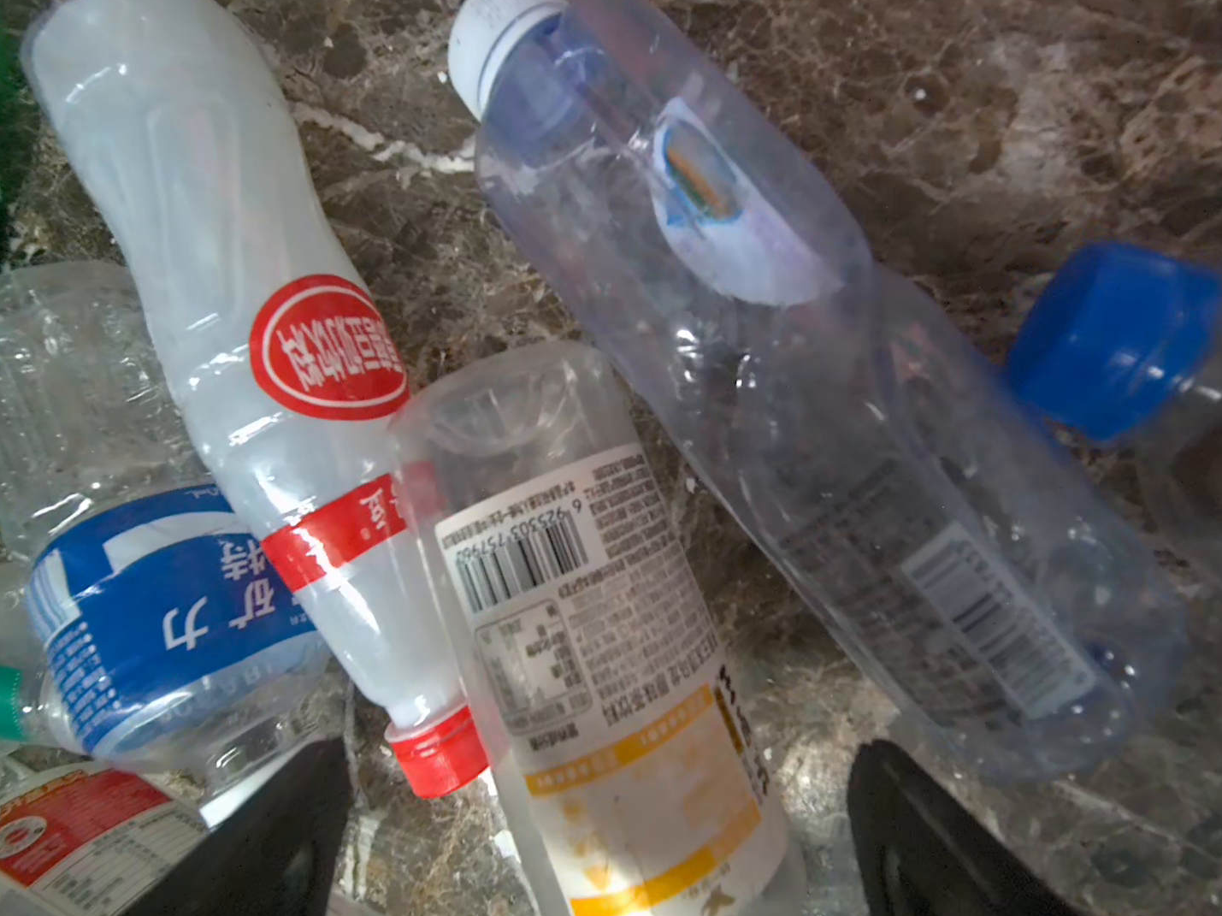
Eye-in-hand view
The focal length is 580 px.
Can you tell me whether the barcode label at (1003, 628) or the white bottle at (148, 72) is smaller in real life? Answer in JSON.
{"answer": "barcode label"}
Going by the photo, to move the white bottle at (148, 72) to where the barcode label at (1003, 628) is, would you go right or left? Answer in JSON.
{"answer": "right"}
To drag the white bottle at (148, 72) across to the barcode label at (1003, 628), does it go up or down in the image? Answer in JSON.
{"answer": "down"}
If the robot picked up the labelled bottle at (946, 539), which horizontal direction would it need to carry it to reach the white bottle at (148, 72)? Answer in JSON.
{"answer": "left"}
For the labelled bottle at (946, 539) to reach the white bottle at (148, 72), which vertical direction in the image does it need to move? Answer in JSON.
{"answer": "up"}
